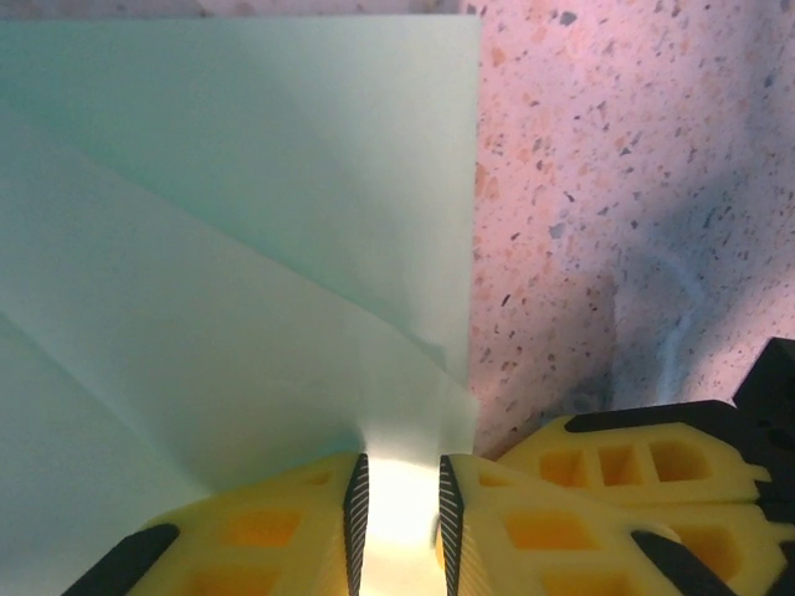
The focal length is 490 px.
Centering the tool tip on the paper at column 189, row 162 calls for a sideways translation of 1 in left.
